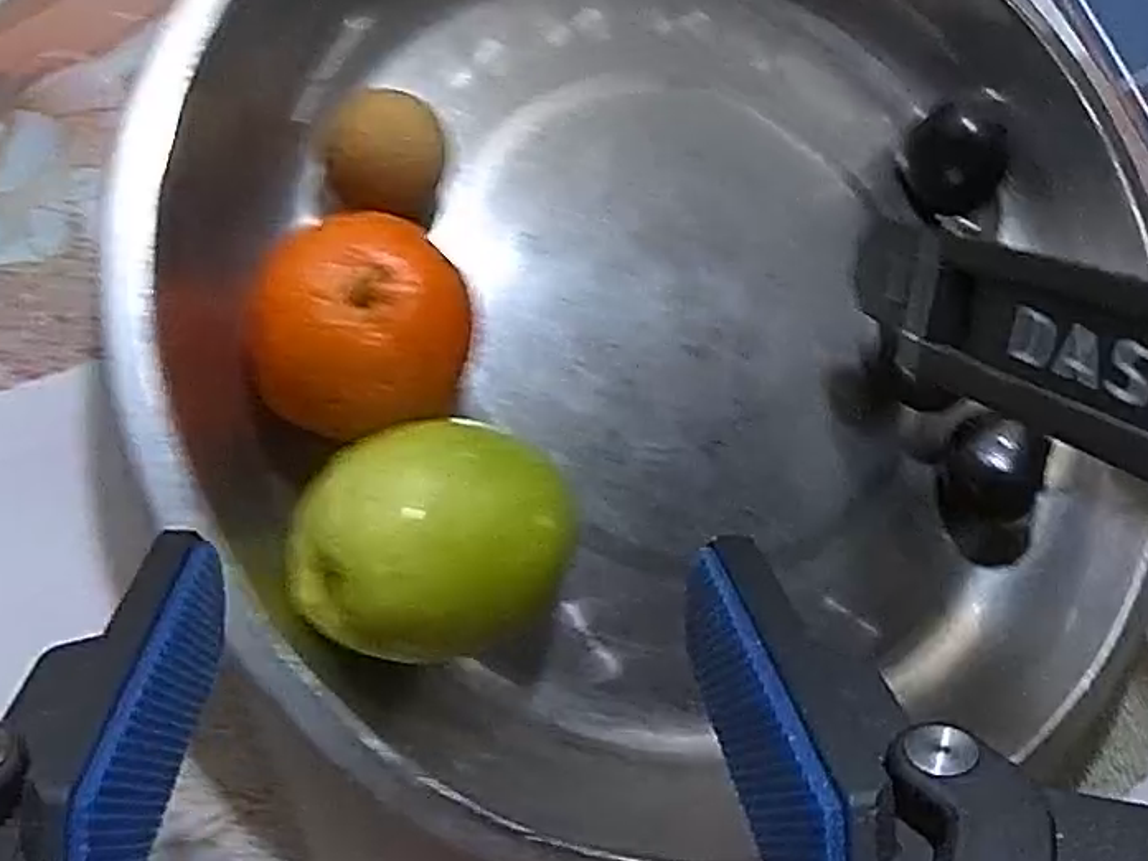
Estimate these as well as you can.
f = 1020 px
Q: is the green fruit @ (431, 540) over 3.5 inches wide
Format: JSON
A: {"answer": false}
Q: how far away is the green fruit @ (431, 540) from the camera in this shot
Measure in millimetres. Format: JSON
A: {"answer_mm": 145}
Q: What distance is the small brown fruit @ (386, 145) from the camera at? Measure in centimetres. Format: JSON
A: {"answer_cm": 18.8}
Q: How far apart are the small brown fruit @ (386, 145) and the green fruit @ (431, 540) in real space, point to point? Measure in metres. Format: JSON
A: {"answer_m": 0.077}
